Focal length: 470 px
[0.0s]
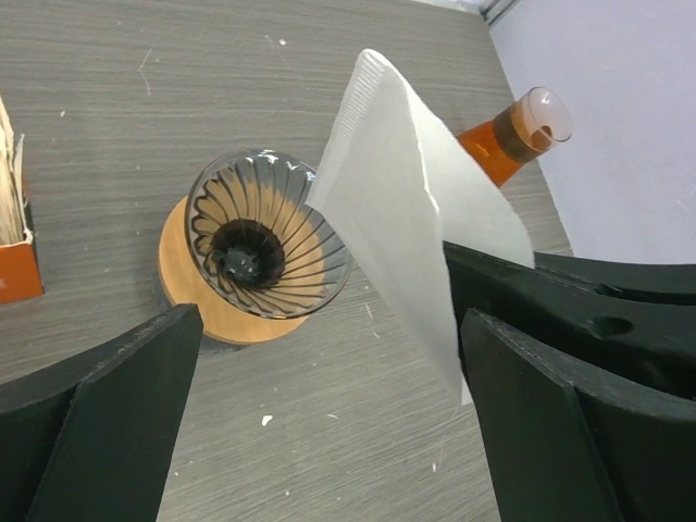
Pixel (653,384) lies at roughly 10.5cm from the camera.
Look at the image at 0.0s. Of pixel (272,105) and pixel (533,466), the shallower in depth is pixel (533,466).
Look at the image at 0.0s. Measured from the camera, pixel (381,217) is 15.1cm away.
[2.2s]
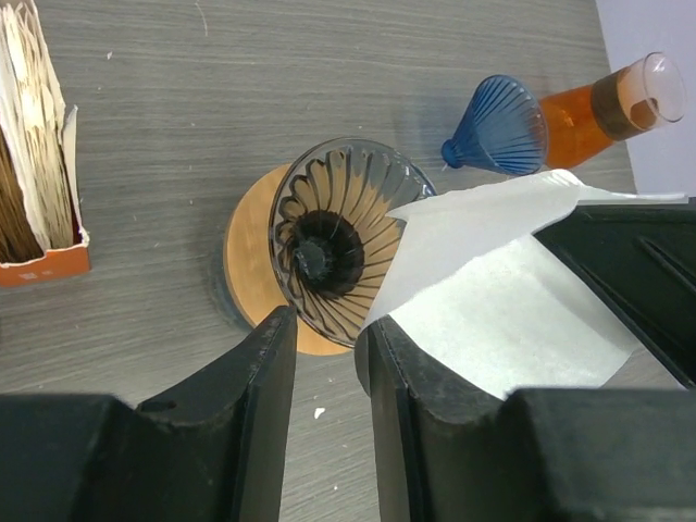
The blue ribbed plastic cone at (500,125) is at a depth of 45.4cm.
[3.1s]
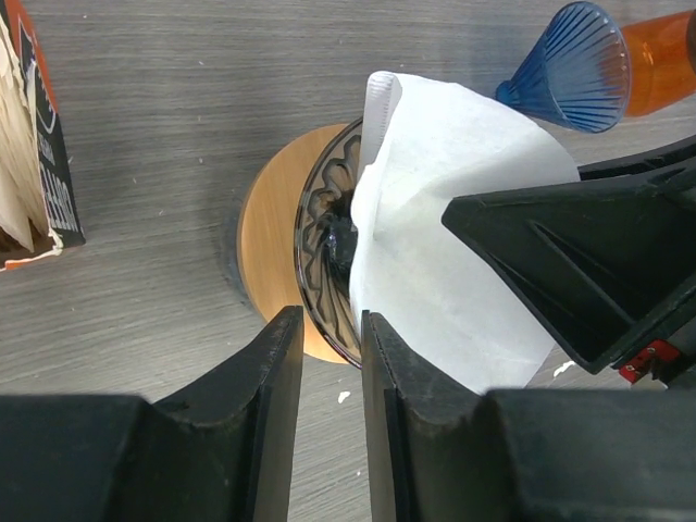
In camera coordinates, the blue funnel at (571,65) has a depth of 37.6cm.
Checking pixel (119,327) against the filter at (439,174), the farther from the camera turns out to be pixel (119,327).
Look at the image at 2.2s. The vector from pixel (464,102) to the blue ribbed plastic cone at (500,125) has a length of 7.5cm.
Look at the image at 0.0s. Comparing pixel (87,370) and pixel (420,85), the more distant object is pixel (420,85).
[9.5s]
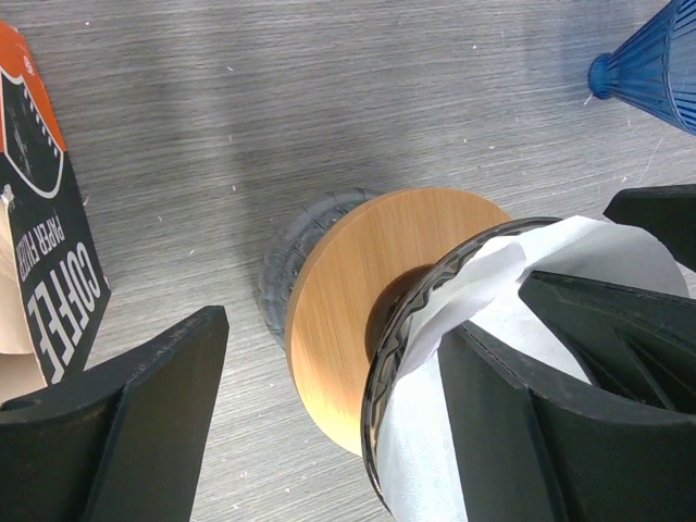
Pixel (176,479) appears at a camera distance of 10.4cm.
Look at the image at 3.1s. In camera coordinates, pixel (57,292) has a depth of 27.0cm.
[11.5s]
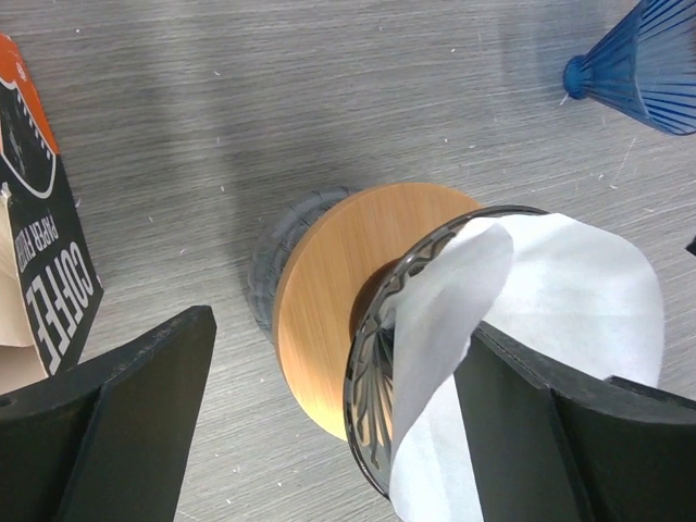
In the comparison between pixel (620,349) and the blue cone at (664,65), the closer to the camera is pixel (620,349).
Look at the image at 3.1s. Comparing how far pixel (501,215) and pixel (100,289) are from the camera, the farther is pixel (100,289).
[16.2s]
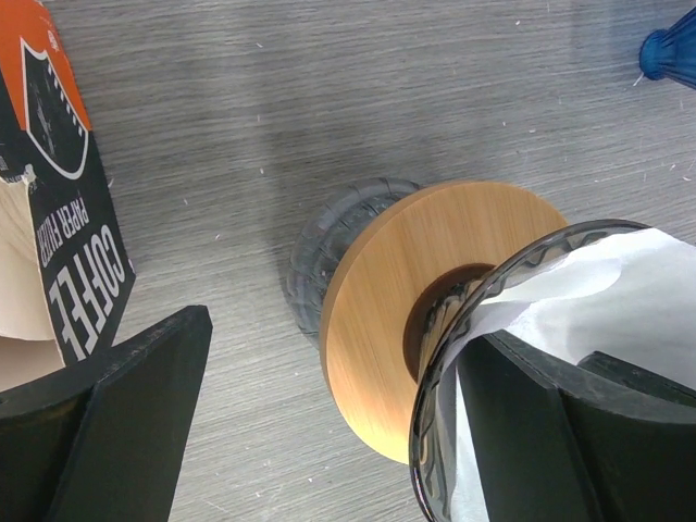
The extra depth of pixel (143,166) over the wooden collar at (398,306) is 5.8cm.
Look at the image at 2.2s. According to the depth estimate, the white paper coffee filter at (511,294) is 18.2cm from the camera.
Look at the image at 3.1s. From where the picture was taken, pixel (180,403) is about 7.3cm away.
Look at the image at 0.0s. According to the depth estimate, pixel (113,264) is 38.5cm from the camera.
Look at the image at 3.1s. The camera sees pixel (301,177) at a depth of 22.3cm.
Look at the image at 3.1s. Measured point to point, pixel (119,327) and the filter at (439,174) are 22.4cm apart.
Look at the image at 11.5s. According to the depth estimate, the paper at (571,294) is 14.9cm from the camera.
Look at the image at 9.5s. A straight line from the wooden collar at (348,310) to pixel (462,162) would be 17.1cm long.
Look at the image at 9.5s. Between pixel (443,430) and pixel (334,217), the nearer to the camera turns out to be pixel (443,430).
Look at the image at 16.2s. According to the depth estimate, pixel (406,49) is 26.2cm from the camera.
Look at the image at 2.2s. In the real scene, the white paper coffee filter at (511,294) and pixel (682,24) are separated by 65.6cm, point to point.
